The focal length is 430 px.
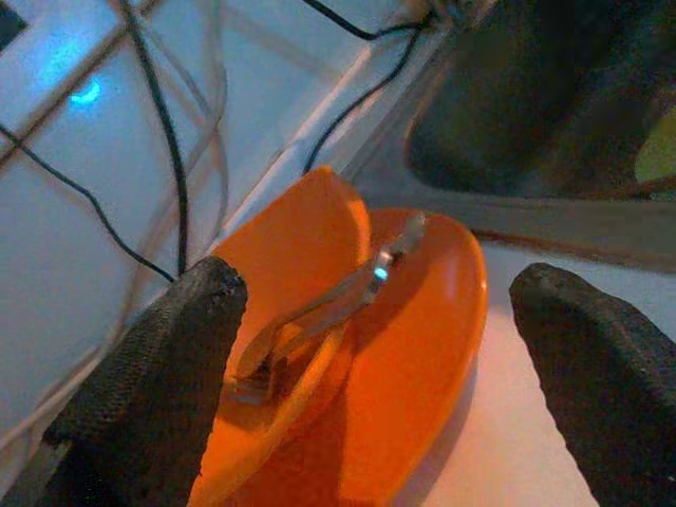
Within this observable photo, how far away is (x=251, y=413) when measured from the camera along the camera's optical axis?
0.250 meters

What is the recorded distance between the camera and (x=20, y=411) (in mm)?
346

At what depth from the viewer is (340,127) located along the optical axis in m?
0.429

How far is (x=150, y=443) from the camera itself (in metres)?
0.064

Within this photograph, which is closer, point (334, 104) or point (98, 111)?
point (98, 111)

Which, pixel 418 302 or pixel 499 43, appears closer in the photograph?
pixel 418 302

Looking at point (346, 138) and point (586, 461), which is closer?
point (586, 461)

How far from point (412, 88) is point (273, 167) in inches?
5.97

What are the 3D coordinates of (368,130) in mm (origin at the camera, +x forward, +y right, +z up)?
(408, 28, 122)

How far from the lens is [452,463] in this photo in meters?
0.165

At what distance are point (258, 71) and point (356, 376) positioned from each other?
29.6 centimetres

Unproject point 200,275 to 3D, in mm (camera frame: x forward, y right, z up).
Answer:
(87, -28, -3)

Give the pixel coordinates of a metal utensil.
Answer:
[326, 307]

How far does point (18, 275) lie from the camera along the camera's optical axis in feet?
1.051

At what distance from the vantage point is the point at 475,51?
0.385m

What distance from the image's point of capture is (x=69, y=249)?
332 millimetres

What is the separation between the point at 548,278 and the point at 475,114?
0.345 metres

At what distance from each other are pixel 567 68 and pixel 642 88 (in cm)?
7.7
